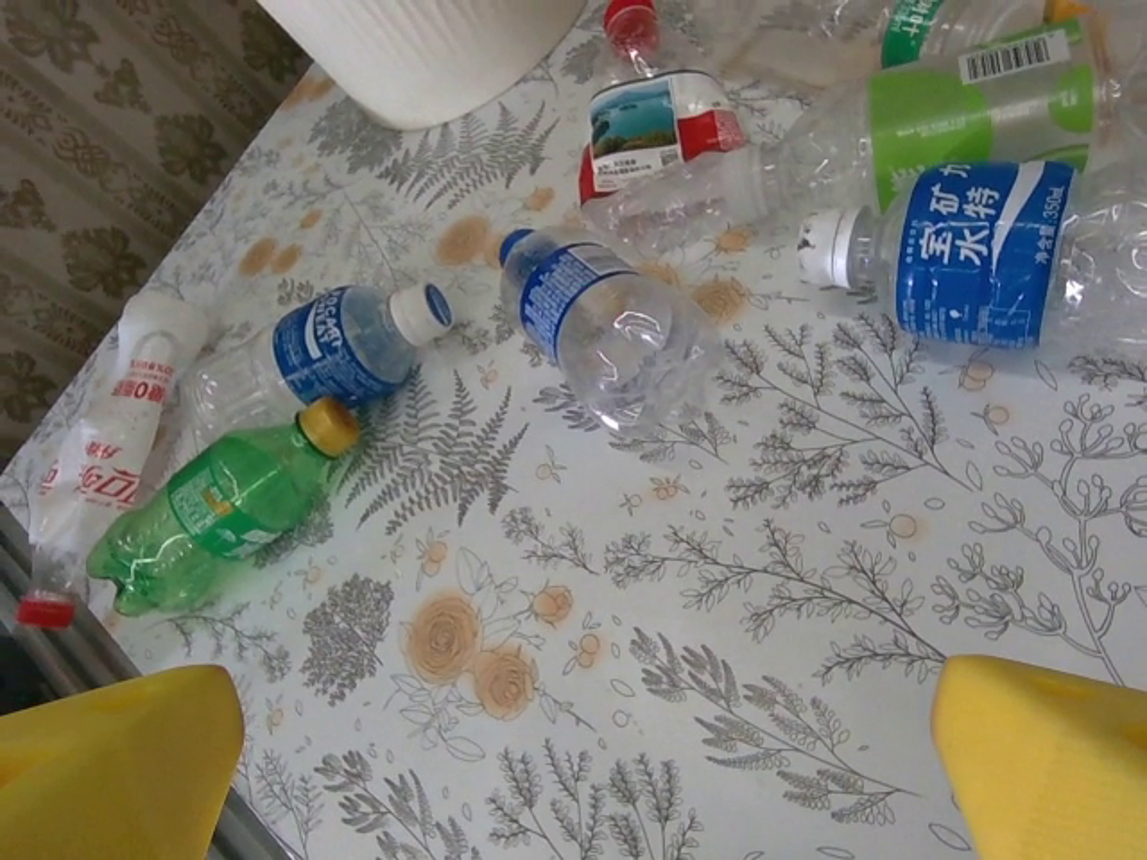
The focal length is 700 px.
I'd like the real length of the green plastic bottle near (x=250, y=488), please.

About 15.8 centimetres

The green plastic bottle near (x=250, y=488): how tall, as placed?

About 6.1 centimetres

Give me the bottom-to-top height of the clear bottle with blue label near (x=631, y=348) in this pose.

About 6.6 centimetres

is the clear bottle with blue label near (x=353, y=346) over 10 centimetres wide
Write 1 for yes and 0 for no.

0

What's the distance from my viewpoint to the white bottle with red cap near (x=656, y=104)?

About 36.3 centimetres

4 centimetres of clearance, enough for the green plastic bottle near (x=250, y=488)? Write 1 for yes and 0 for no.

0

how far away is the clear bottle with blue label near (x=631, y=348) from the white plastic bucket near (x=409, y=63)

About 33.3 centimetres

